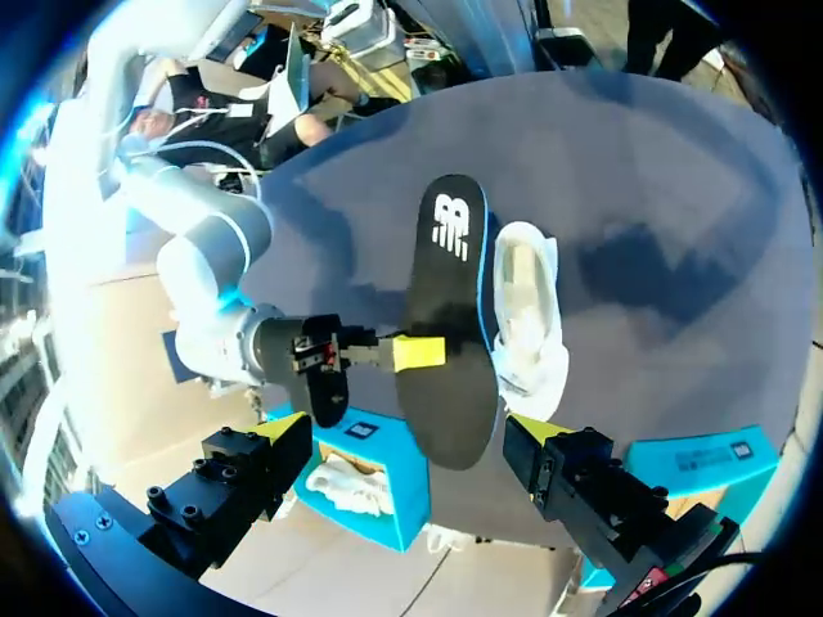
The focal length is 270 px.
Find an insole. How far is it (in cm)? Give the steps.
Pixel: (450, 309)
Endpoints: (401, 325), (482, 321)
Span in the image = √((482 − 401)² + (325 − 321)²) = 81 px
Actual span ≈ 6.7 cm
Distance from the camera = focal length × actual span / span in the image = 270 × 6.7 / 81 = 22.3 cm
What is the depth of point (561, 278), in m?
0.35
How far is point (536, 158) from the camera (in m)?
0.33
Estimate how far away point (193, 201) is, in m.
0.27
